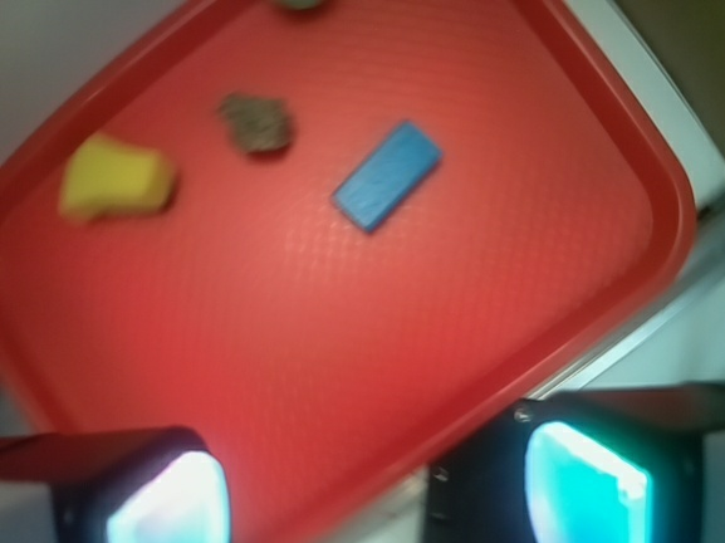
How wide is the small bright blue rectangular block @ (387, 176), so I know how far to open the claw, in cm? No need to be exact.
About 3 cm
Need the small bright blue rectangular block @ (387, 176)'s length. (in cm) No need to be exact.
About 6 cm
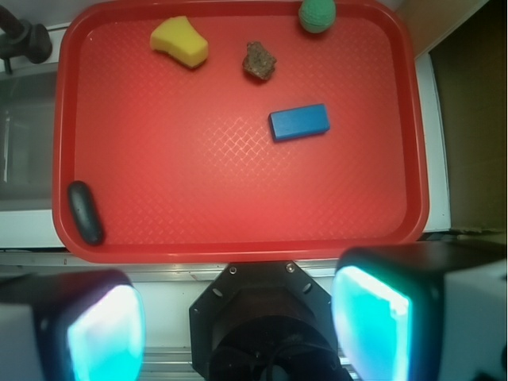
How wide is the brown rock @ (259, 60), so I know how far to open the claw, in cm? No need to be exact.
About 3 cm
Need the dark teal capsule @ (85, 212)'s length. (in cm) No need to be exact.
About 7 cm
